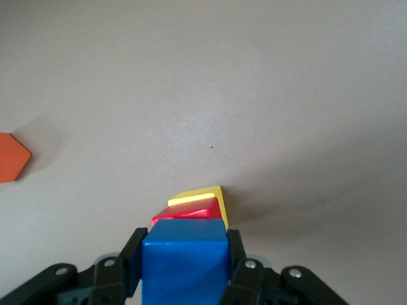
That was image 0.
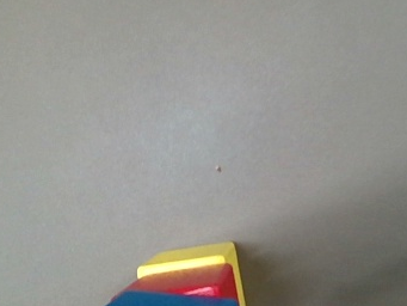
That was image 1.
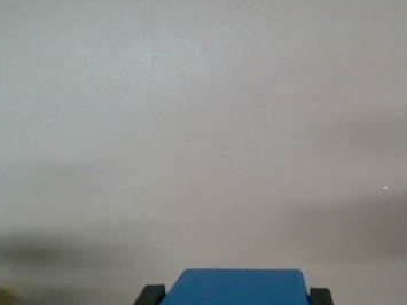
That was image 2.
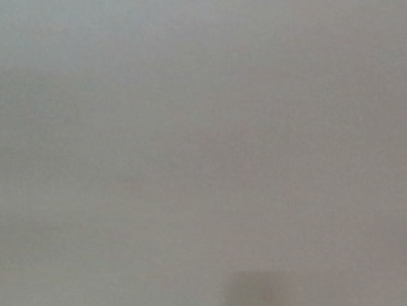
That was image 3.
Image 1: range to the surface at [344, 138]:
27.9 cm
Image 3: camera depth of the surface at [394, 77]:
51.1 cm
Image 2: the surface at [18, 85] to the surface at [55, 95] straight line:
3.7 cm
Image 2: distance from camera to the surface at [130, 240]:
43.6 cm
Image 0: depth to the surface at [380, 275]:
25.7 cm
